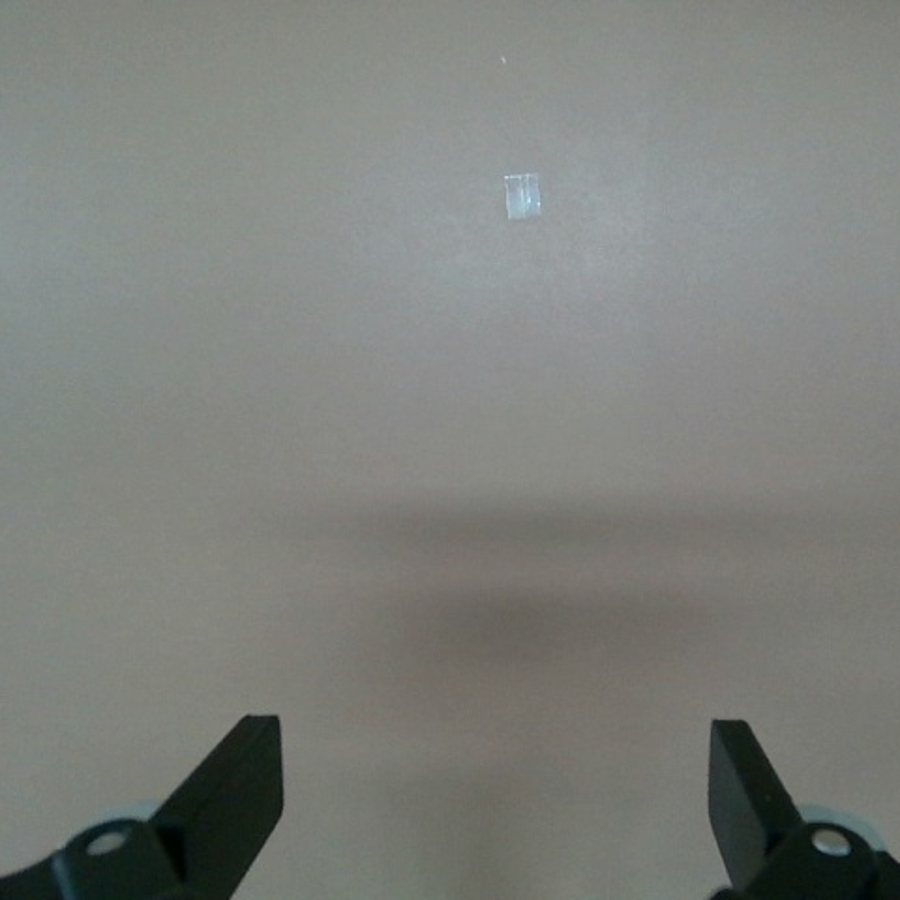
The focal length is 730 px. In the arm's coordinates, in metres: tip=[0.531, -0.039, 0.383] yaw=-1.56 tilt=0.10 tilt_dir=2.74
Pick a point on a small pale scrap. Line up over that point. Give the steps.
Small pale scrap: pixel (524, 197)
Spot straight below the gripper: (550, 448)
Gap right in the image ≈ -0.016 m
Gap up in the image ≈ 0.184 m
Image right, in the arm's axes = (cos(yaw), sin(yaw)) = (cos(-1.56), sin(-1.56)) = (0.011, -1.000)
Image up, in the arm's axes = (-sin(yaw), cos(yaw)) = (1.000, 0.011)
Move = gap right × image right + gap up × image up = -0.016 × (0.011, -1.000) + 0.184 × (1.000, 0.011) = (0.184, 0.018) m
Goal = tip + move = (0.531, -0.039) + (0.184, 0.018) = (0.715, -0.021) m
Distance to move = √(0.184² + 0.018²) = 0.185 m
Lined up to begin with (within 0.02 m)? 0.185 ≥ 0.02, so no
